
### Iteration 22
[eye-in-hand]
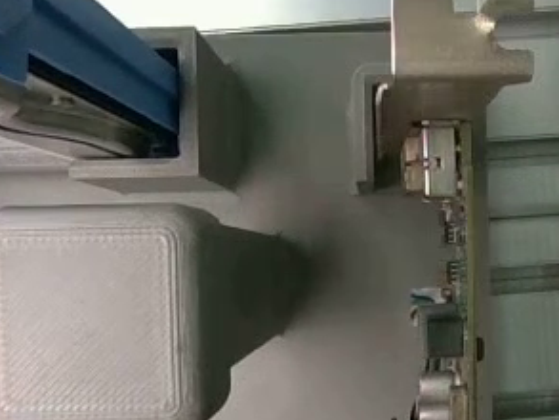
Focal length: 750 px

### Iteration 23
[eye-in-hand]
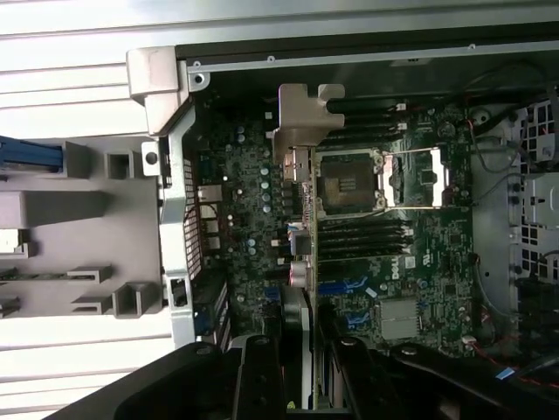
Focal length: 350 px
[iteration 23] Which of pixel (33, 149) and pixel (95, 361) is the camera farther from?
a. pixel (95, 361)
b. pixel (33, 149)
a.

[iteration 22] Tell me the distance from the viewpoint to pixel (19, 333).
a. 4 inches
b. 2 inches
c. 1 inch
a.


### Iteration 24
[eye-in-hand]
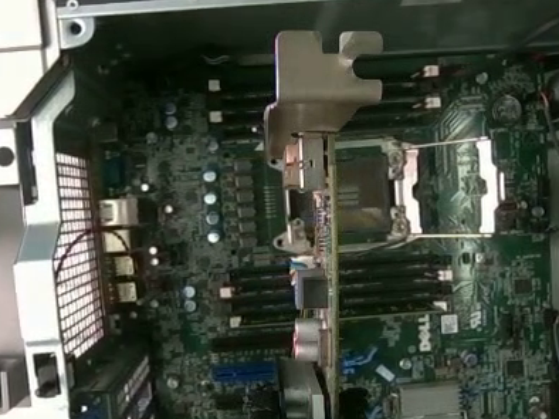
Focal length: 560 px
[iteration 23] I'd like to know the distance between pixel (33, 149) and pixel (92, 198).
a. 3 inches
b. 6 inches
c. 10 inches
a.

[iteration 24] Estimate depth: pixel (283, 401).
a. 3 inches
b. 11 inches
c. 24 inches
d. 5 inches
d.


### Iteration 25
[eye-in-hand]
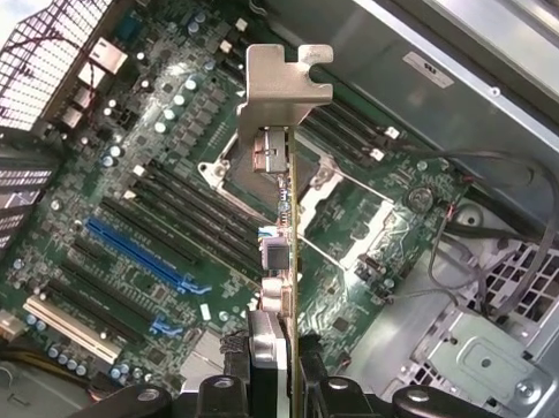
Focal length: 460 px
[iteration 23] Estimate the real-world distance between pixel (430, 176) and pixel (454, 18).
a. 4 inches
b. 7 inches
b.

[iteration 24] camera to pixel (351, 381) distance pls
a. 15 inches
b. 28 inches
a.

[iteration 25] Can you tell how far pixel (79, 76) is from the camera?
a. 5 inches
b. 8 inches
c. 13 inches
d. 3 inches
c.

